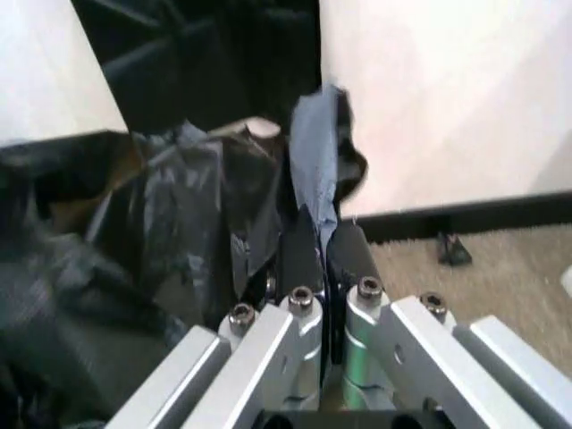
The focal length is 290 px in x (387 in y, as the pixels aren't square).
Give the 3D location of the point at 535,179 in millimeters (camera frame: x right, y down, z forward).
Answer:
(415, -45, 468)

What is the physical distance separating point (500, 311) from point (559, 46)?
0.917ft

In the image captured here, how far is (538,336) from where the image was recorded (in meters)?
0.395

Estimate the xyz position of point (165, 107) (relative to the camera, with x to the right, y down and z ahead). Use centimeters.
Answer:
(-16.3, -11.3, 40.3)

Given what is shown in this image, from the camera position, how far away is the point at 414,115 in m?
0.432

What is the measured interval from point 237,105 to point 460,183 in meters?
0.380

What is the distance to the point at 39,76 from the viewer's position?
437 mm

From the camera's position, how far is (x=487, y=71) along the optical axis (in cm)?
39.5

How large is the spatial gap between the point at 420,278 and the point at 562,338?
183 mm

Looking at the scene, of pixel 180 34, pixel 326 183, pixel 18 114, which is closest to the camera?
pixel 326 183

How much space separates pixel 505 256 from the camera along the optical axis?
48.0cm

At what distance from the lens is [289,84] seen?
1.217ft

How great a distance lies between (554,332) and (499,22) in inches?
12.69

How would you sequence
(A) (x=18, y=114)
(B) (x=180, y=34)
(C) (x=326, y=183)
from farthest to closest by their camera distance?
(A) (x=18, y=114)
(B) (x=180, y=34)
(C) (x=326, y=183)

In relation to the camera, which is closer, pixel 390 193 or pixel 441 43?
pixel 441 43

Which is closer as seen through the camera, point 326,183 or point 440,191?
point 326,183

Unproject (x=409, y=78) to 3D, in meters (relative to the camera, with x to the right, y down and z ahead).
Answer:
(0.180, -0.146, 0.407)

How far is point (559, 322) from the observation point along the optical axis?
401 millimetres

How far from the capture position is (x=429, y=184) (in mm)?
487

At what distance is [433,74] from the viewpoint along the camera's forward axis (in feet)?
1.320

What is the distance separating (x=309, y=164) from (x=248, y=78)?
0.322 meters

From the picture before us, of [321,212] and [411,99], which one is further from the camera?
[411,99]

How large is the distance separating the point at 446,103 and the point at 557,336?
0.284 meters
